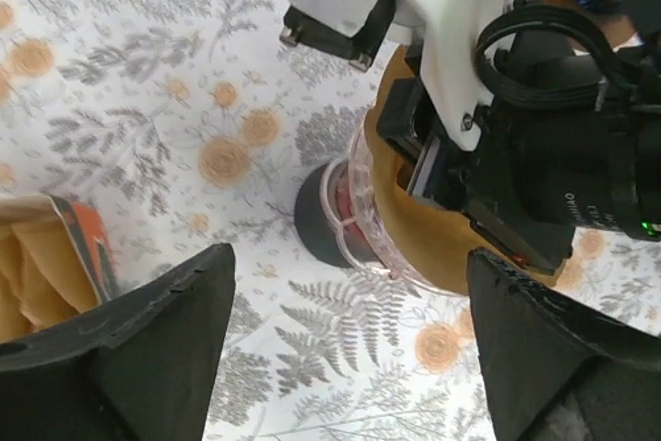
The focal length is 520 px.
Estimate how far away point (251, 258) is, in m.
0.409
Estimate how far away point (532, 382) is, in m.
0.094
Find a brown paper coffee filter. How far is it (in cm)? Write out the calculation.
Pixel: (45, 240)
Edges: (42, 273), (75, 254)
Size in the image = sqrt((75 - 42)^2 + (273 - 254)^2) = 38 px
Actual size: about 1.9 cm
Depth = focal length * actual size / size in the image = 520 * 1.9 / 38 = 26.0 cm
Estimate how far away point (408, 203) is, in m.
0.197
